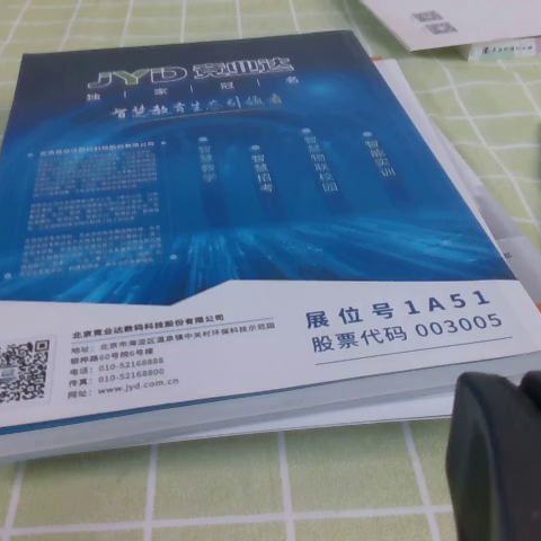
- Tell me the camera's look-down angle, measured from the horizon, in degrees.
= 40
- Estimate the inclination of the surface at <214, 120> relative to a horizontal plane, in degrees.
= 1
